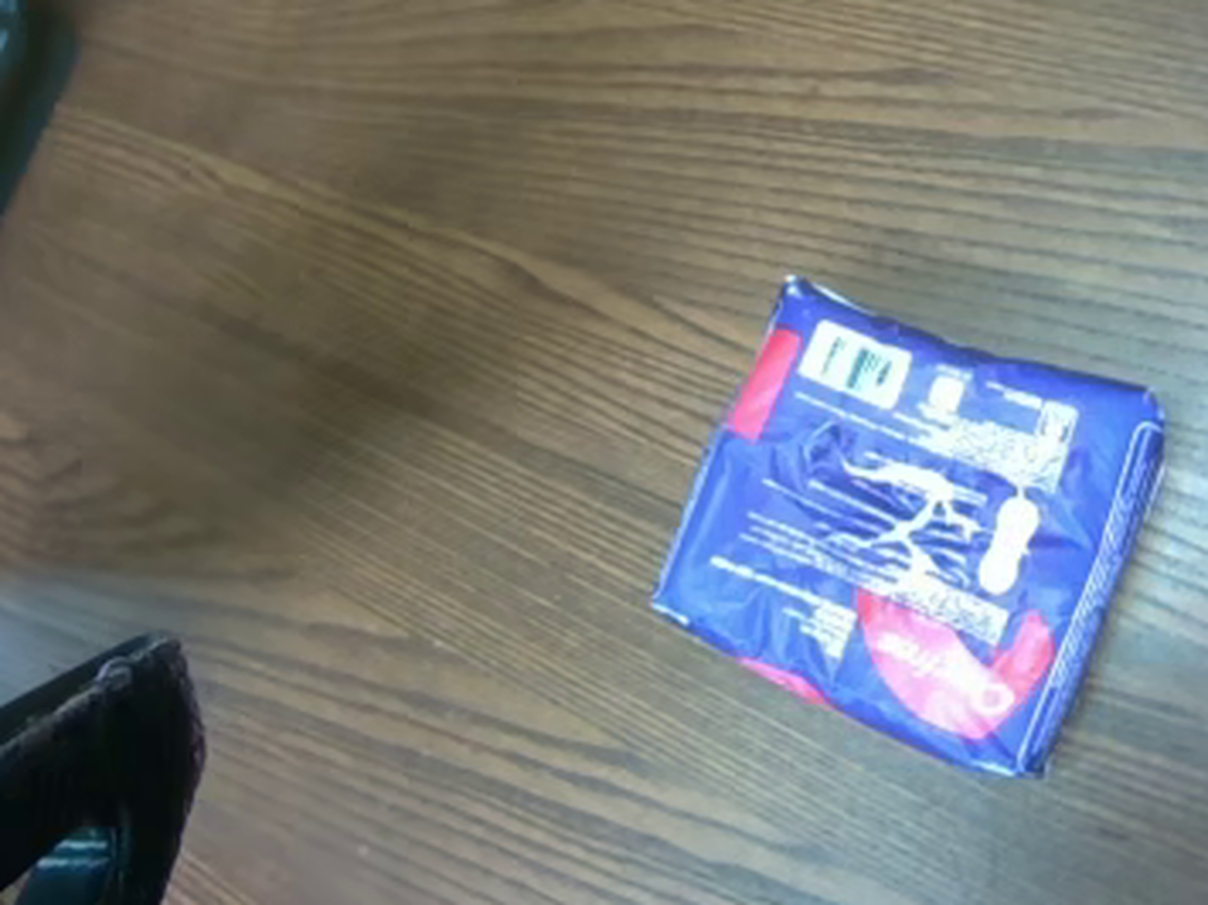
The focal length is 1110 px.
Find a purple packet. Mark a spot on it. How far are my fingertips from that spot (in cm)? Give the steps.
Where the fingertips would meet: pixel (722, 695), depth ≈ 9.5 cm
Purple packet: pixel (927, 481), depth ≈ 33.5 cm
Ahead = object depth − fingertip depth = 33.5 − 9.5 = 24.0 cm
Right of the fingertips ≈ 6.2 cm
Down from the fingertips ≈ 2.3 cm
Total distance = √(ahead² + right² + down²) = √(24.0² + 6.2² + 2.3²) = 24.9 cm
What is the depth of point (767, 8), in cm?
47.2
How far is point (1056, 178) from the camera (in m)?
0.409
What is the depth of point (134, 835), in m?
0.086
